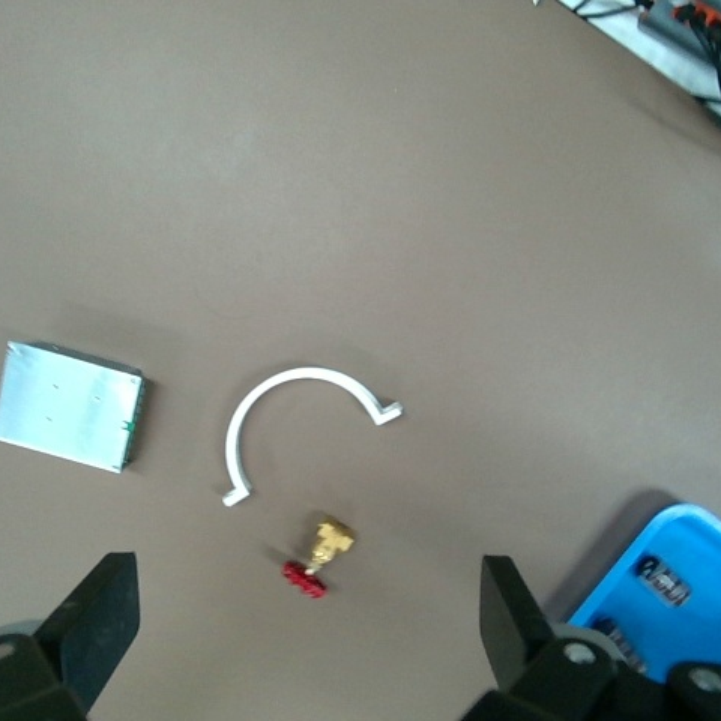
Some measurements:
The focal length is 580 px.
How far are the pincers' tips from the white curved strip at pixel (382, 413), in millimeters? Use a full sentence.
Measured at the fingertips, my distance to the white curved strip at pixel (382, 413) is 411 millimeters.
